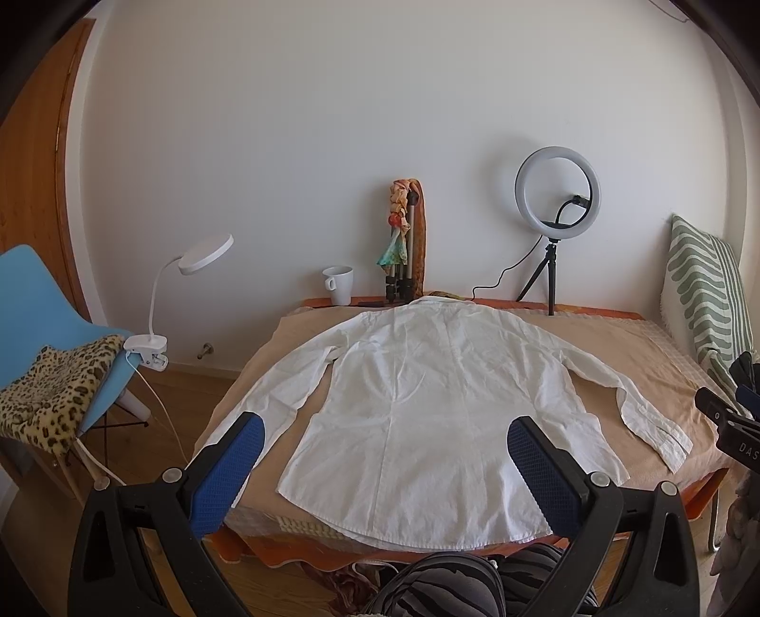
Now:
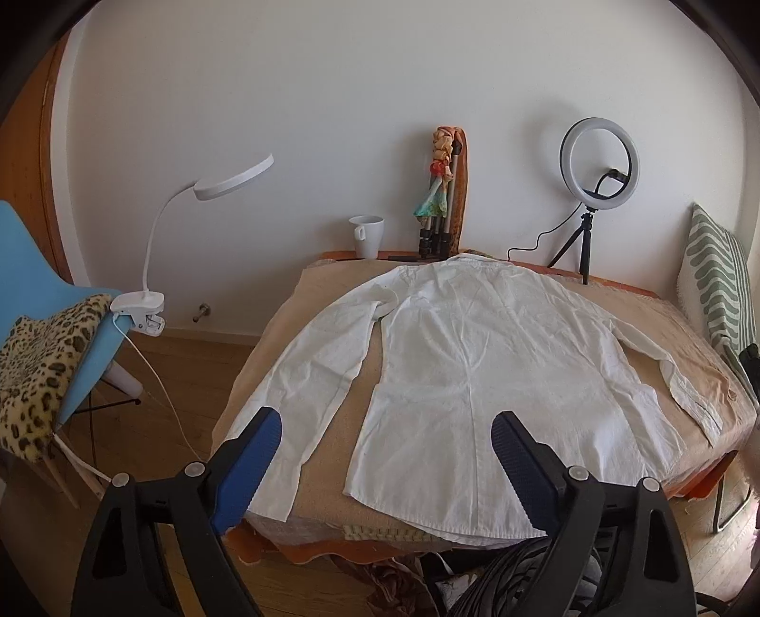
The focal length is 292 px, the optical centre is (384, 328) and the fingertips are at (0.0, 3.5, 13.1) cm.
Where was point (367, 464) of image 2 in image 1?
[296, 473]
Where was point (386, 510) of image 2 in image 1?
[303, 506]
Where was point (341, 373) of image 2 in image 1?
[289, 405]
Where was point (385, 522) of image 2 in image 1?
[303, 516]
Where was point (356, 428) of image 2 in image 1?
[294, 446]
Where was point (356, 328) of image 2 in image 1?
[307, 369]
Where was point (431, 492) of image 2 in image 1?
[338, 498]
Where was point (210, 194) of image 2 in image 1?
[189, 271]
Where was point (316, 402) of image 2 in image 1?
[268, 426]
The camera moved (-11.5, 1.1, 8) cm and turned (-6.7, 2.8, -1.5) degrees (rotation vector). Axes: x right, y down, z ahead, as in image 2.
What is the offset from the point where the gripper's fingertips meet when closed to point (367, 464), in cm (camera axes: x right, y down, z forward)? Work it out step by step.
Match in image 1: (296, 473)
Lens distortion: too large to triangulate
Depth ≈ 25.3 cm
Right of the camera ≈ -1.6 cm
Down from the camera ≈ 12.8 cm
Offset = (right, down, depth) - fingertips = (-1.6, 12.8, 25.3) - (0.0, 3.5, 13.1) = (-1.6, 9.3, 12.2) cm
Would closing now pinch that exact spot? no
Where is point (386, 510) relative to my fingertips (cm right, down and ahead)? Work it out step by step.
Match in image 1: (303, 506)
Lens distortion: too large to triangulate
Depth ≈ 22.0 cm
Right of the camera ≈ 0.2 cm
Down from the camera ≈ 15.9 cm
Offset = (right, down, depth) - fingertips = (0.2, 15.9, 22.0) - (0.0, 3.5, 13.1) = (0.2, 12.4, 8.9) cm
Would closing now pinch that exact spot? no
